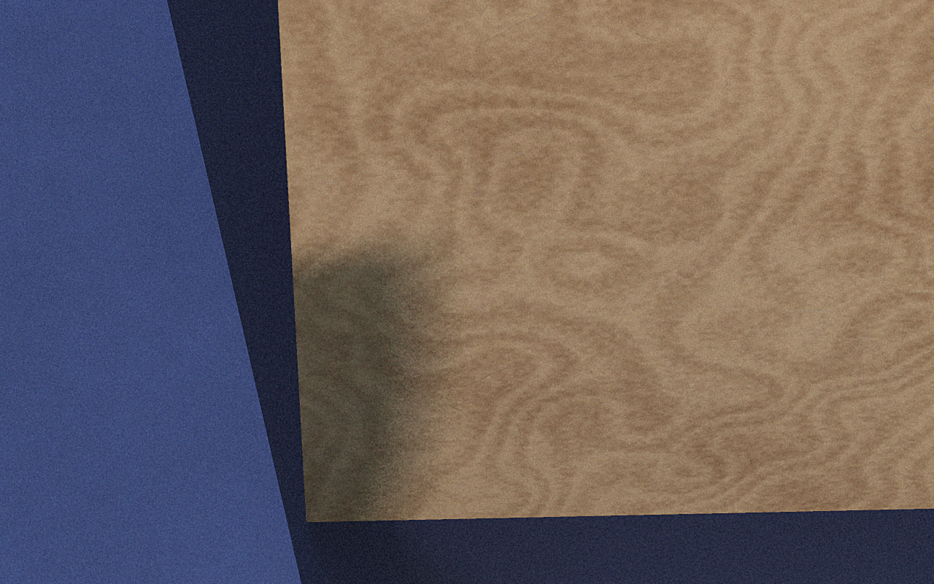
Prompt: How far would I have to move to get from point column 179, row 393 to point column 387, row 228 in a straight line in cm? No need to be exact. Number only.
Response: 14

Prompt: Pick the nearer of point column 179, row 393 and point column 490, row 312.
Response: point column 490, row 312

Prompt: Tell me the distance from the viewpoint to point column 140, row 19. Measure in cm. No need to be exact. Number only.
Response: 67

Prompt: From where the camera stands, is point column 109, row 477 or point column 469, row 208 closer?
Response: point column 469, row 208

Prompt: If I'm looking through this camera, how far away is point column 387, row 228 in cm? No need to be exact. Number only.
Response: 49

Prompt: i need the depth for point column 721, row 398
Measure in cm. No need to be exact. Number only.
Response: 55

